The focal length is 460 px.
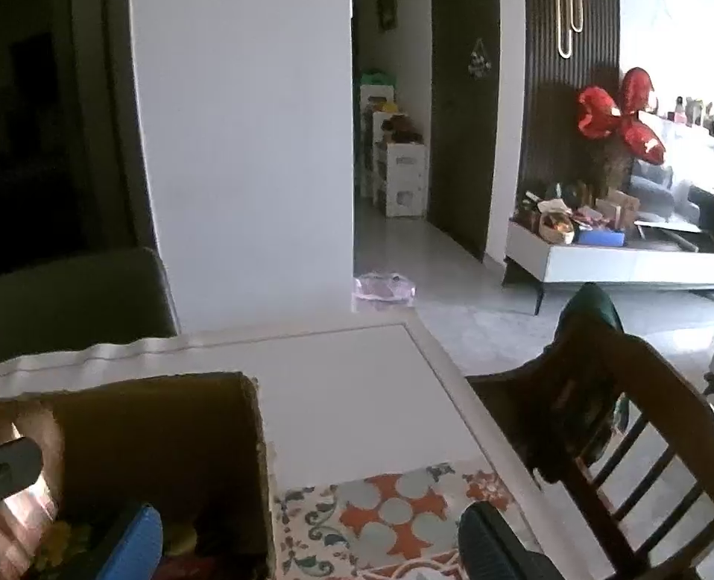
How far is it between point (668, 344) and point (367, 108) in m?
2.883

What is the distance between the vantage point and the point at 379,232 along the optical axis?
130.38 inches

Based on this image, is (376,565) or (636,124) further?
(636,124)

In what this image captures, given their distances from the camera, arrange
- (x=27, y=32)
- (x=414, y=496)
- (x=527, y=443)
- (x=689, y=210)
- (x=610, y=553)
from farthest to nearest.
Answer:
(x=689, y=210)
(x=27, y=32)
(x=527, y=443)
(x=610, y=553)
(x=414, y=496)

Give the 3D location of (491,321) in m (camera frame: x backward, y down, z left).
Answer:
(-2.170, 0.137, -0.654)

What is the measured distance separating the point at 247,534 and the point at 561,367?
46.9 centimetres

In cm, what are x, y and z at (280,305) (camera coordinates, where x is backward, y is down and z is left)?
(-147.2, 4.8, 24.5)

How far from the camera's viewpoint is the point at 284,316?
149.4 centimetres

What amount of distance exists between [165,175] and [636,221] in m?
2.569

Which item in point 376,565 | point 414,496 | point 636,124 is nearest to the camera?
point 376,565

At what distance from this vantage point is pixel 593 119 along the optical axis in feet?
7.016

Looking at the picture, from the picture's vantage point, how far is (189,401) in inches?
10.34

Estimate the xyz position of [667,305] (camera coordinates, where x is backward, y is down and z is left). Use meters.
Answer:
(-2.451, -0.006, -1.978)

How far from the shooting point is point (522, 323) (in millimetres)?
2167

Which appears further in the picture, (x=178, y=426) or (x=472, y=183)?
(x=472, y=183)

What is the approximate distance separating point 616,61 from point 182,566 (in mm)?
2928

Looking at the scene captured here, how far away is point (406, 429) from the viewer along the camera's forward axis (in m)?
0.438

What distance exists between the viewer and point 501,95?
2372 mm

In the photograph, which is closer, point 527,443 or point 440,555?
point 440,555

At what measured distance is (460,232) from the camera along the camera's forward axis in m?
3.131

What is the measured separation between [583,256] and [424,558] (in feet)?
7.105

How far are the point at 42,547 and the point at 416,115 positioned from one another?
369.6cm

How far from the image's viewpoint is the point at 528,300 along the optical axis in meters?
2.399
